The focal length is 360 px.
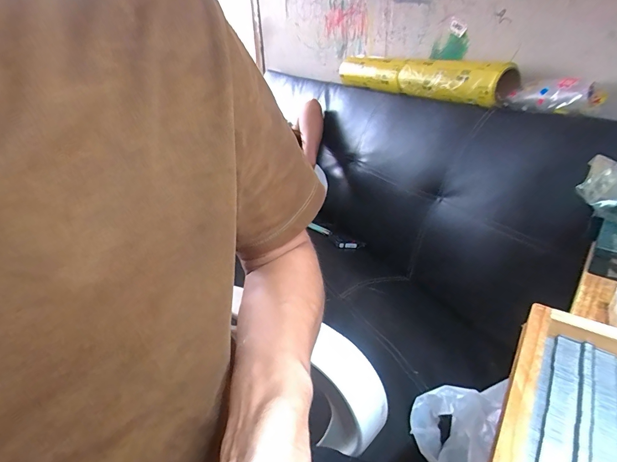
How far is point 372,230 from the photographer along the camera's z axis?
106.9 cm

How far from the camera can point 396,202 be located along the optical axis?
100.8 centimetres

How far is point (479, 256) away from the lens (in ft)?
2.608

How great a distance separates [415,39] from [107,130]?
1133mm

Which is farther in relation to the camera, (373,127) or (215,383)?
(373,127)

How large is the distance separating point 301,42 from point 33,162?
1860 mm

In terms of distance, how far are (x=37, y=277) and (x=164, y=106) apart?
10.5 centimetres

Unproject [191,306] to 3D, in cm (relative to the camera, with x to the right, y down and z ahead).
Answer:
(-7.7, 5.0, 23.8)

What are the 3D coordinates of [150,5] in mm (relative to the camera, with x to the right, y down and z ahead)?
(-83, -119, 189)

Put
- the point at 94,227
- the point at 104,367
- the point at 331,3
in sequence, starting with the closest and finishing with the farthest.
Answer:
1. the point at 94,227
2. the point at 104,367
3. the point at 331,3

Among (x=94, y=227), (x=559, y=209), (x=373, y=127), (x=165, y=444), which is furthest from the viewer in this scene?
(x=373, y=127)

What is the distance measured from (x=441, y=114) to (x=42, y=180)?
3.140 ft

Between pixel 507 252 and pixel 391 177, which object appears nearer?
pixel 507 252

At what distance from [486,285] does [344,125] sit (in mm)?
747

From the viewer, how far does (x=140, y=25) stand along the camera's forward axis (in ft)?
0.609

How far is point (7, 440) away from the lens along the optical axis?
0.174 meters

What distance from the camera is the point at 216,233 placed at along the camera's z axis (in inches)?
9.30

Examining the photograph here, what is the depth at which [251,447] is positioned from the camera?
7.02 inches

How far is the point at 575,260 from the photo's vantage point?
0.617 m

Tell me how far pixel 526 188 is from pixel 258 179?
25.40 inches

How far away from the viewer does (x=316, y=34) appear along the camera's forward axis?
63.98 inches

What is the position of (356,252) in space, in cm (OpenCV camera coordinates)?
(14.6, 6.4, 108.2)
